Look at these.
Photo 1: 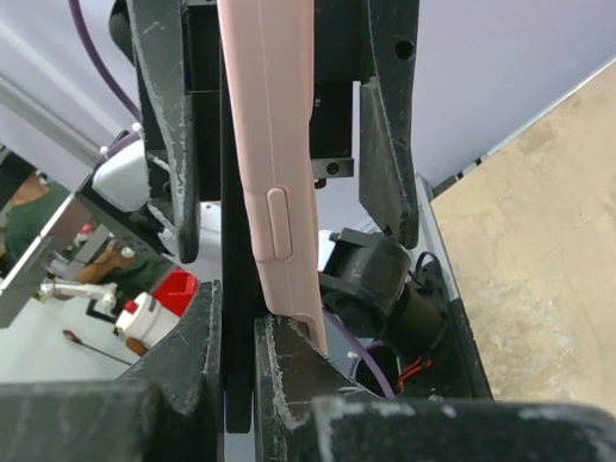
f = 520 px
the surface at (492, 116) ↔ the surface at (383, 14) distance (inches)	22.4
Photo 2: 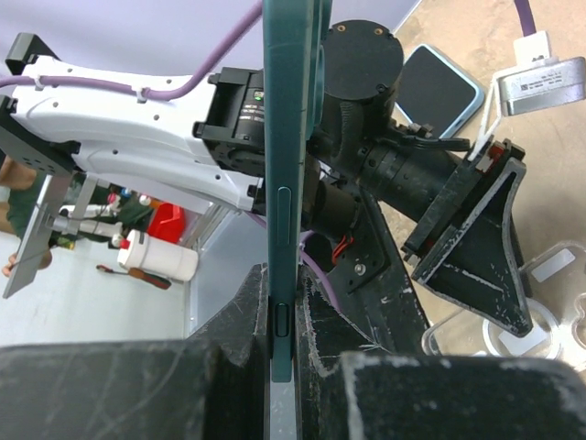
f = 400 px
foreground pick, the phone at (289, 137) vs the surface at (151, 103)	phone at (289, 137)
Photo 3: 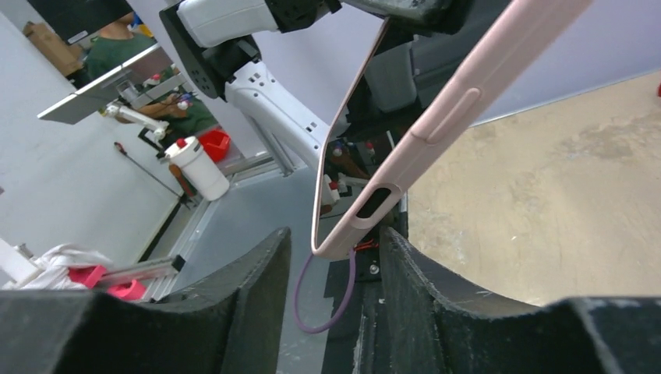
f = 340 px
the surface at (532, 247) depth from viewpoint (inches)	16.5
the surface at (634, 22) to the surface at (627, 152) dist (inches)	10.0
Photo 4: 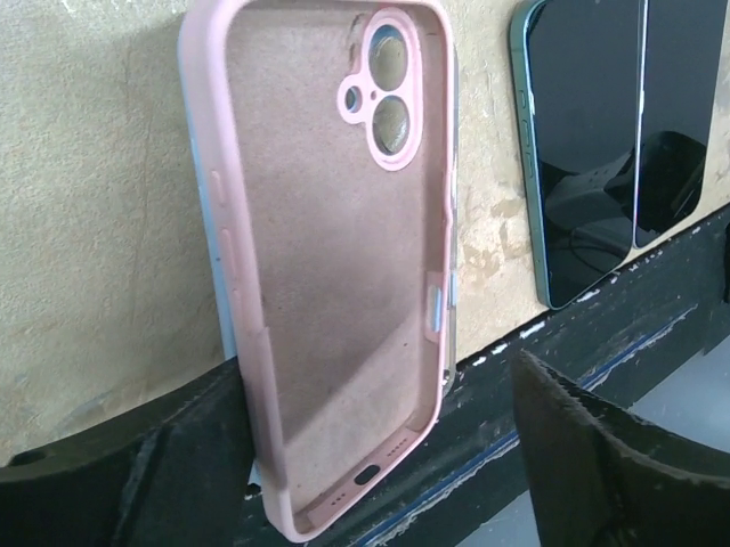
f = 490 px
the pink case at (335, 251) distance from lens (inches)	5.4
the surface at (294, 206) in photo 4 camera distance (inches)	4.9
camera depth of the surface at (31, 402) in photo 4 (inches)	5.7
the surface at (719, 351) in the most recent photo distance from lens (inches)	15.2
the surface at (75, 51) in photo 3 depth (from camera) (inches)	95.9
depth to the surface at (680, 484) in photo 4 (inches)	2.0
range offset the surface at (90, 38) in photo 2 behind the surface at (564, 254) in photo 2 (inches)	12.5
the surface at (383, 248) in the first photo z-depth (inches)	19.7
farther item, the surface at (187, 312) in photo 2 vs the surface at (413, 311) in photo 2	surface at (187, 312) in photo 2
